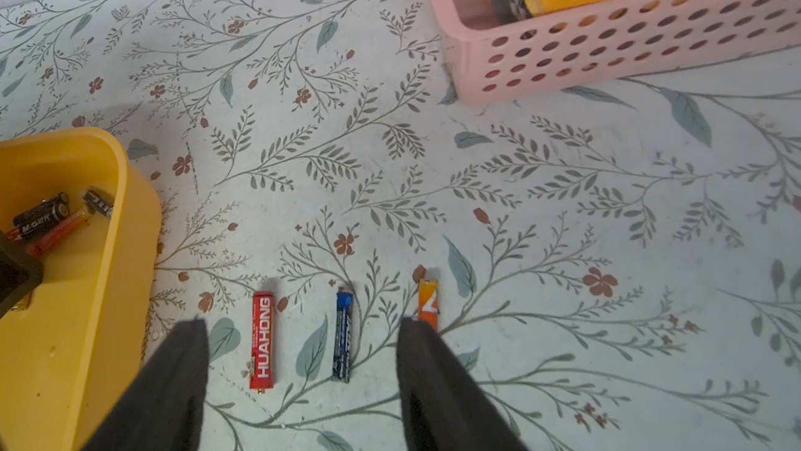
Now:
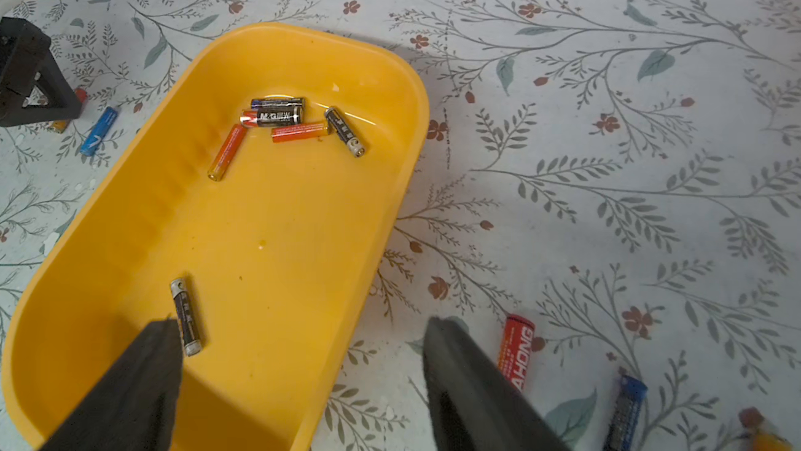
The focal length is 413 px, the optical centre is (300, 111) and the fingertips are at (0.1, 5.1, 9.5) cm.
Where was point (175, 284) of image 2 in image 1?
out of view
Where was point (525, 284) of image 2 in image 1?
[267, 259]
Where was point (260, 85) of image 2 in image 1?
[16, 201]
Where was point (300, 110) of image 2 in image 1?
[59, 206]
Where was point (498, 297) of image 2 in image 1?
[250, 282]
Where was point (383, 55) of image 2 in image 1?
[87, 132]
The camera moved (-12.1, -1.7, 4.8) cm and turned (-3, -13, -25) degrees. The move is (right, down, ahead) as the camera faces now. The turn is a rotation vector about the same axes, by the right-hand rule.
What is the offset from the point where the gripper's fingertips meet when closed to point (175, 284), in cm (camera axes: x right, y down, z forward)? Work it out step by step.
In image 1: out of view, so can't triangulate
Estimated depth: about 26.2 cm
Right of the camera: about -7.9 cm
Down from the camera: about 10.2 cm
Offset = (right, down, depth) - fingertips = (-7.9, 10.2, 26.2) - (0.1, 5.1, 9.5) = (-8.0, 5.1, 16.7) cm
Between the fingers? no
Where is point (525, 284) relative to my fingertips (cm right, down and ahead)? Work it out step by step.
In image 1: (267, 259)
Lens distortion: small
With the camera's turn undone = (267, 259) rotated by (3, 13, 25) degrees = (304, 227)
Disparity in x = 304 - 525 = -221 px
Pixels from centre = 304 - 300 = 4 px
Depth = (focal length * move right - pixels from centre * move ahead) / disparity = (413 * (-12.1) - 4 * 4.8) / (-221) = (-4997.3 - 19.2) / (-221) = -5016.5 / (-221) = 22.7 cm
Right of the camera: about 12.4 cm
Down from the camera: about 8.9 cm
Offset = (right, down, depth) - fingertips = (12.4, 8.9, 22.7) - (0.1, 5.1, 9.5) = (12.3, 3.8, 13.2) cm
Between the fingers? no
